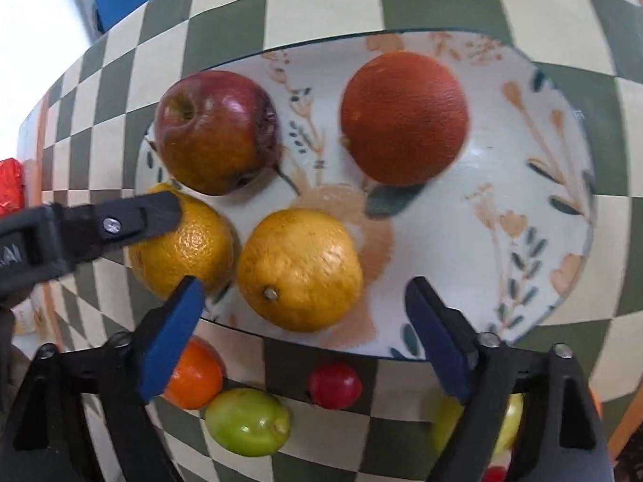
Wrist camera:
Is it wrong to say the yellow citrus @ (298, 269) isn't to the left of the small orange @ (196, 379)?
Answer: no
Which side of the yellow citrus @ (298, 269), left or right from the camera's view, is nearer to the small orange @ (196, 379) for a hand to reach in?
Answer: left
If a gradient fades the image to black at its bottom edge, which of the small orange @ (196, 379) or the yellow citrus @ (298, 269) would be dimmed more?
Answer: the small orange
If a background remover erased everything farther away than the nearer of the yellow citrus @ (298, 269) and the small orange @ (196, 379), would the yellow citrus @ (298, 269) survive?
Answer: yes
